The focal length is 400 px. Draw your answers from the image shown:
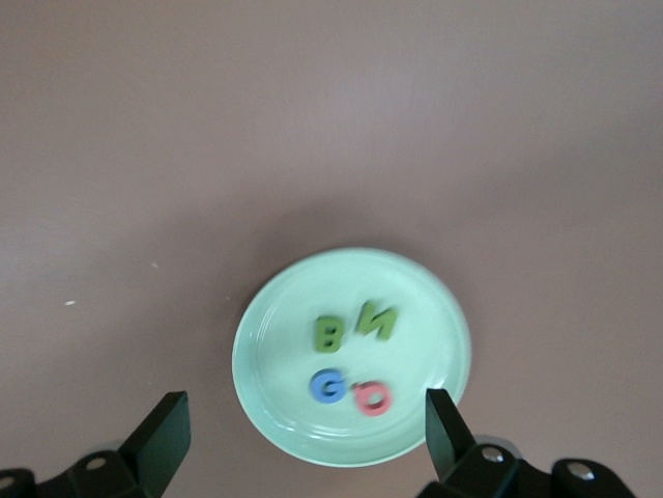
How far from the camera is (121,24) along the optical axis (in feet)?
0.976

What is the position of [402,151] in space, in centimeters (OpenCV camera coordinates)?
(5.5, -8.0, 32.4)

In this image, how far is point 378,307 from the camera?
34.7 centimetres

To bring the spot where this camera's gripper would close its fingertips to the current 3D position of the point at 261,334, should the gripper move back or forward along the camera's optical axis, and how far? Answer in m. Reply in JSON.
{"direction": "forward", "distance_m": 0.181}

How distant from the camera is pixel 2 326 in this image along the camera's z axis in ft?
1.130

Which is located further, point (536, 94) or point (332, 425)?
point (332, 425)

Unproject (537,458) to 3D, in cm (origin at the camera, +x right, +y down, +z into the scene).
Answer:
(19.9, 20.3, 38.8)

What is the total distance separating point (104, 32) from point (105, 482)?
0.321 meters

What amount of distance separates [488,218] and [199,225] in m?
0.242

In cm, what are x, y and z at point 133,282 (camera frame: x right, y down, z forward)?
(-17.1, 2.7, 34.0)

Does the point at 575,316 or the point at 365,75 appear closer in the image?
the point at 365,75

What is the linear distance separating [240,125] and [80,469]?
0.870 feet

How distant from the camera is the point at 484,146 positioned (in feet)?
1.066

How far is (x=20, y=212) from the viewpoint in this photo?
32.4 centimetres

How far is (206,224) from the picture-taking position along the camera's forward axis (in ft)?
1.088

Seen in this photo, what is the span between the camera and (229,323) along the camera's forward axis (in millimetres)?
350

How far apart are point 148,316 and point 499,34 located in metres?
0.368

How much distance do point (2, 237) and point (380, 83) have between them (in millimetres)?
333

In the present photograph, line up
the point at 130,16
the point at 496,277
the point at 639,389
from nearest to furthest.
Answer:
the point at 130,16 → the point at 496,277 → the point at 639,389

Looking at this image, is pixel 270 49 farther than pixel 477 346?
No

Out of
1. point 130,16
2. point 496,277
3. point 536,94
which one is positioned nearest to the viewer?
point 130,16

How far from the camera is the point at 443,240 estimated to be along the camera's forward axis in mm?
340

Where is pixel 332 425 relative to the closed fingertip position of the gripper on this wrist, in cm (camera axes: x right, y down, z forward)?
(0.9, 10.2, 20.6)

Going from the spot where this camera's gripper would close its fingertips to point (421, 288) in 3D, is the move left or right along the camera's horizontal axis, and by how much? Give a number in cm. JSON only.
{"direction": "right", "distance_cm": 8.4}

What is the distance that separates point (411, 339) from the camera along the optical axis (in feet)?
1.159

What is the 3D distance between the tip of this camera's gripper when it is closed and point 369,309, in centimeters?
18.5

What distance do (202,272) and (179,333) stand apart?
0.197ft
